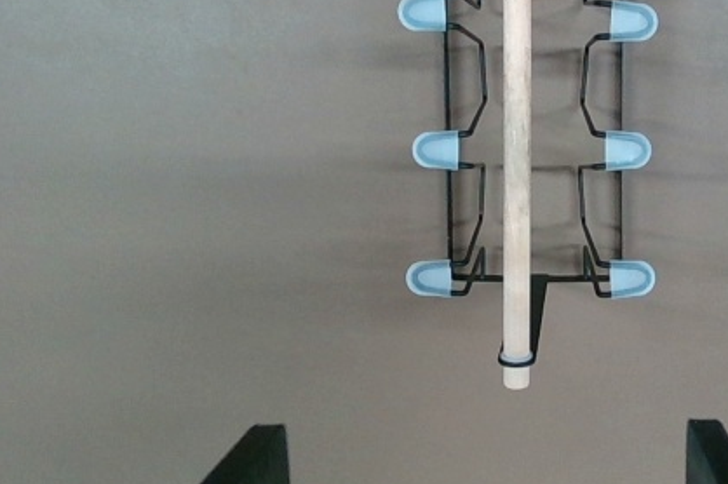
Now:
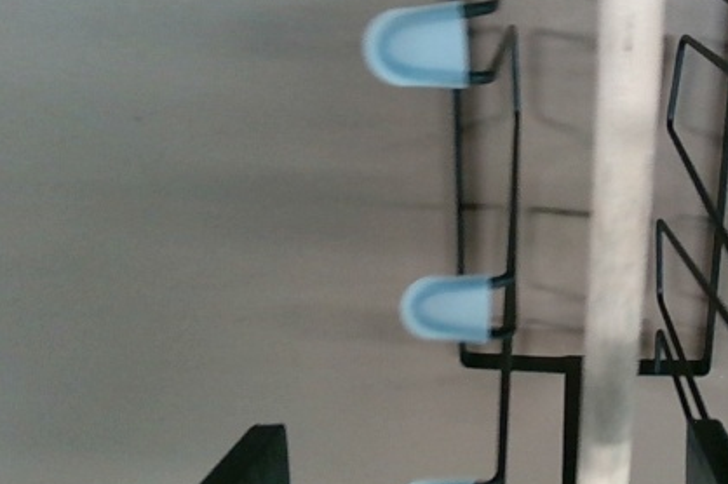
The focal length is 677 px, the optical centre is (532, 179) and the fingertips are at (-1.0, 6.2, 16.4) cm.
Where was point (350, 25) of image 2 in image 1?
[380, 48]
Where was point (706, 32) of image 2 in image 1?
[603, 44]
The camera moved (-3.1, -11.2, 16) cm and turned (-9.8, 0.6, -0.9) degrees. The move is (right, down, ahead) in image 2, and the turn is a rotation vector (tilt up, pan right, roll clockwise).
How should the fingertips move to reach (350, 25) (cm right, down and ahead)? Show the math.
Same point in image 1: (380, 48)
Lens distortion: small
With the camera's turn undone = (380, 48) rotated by (9.8, -0.6, 0.9) degrees = (368, -81)
Parallax in y = -81 − 25 = -106 px
Pixels from centre = -81 − 179 = -260 px
Depth = (focal length × move down − pixels from centre × move ahead) / parallax = (677 × (-11.2) − (-260) × 16) / (-106) = (-7582.4 − (-4160)) / (-106) = -3422.4 / (-106) = 32.3 cm
Right of the camera = (x − centre x) × depth / focal length = (350 − 532) × 32.3 / 677 = -8.7 cm
Down from the camera = (y − centre y) × depth / focal length = (25 − 179) × 32.3 / 677 = -7.3 cm
Offset = (right, down, depth) − fingertips = (-8.7, -7.3, 32.3) − (-1.0, 6.2, 16.4) = (-7.7, -13.5, 15.9) cm
Between the fingers? no
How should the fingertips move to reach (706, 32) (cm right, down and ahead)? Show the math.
Same point in image 1: (603, 44)
Lens distortion: small
With the camera's turn undone = (603, 44) rotated by (9.8, -0.6, 0.9) degrees = (602, -81)
Parallax in y = -81 − 32 = -113 px
Pixels from centre = -81 − 179 = -260 px
Depth = (focal length × move down − pixels from centre × move ahead) / parallax = (677 × (-11.2) − (-260) × 16) / (-113) = (-7582.4 − (-4160)) / (-113) = -3422.4 / (-113) = 30.3 cm
Right of the camera = (x − centre x) × depth / focal length = (706 − 532) × 30.3 / 677 = 7.8 cm
Down from the camera = (y − centre y) × depth / focal length = (32 − 179) × 30.3 / 677 = -6.6 cm
Offset = (right, down, depth) − fingertips = (7.8, -6.6, 30.3) − (-1.0, 6.2, 16.4) = (8.8, -12.8, 13.9) cm
Between the fingers? no
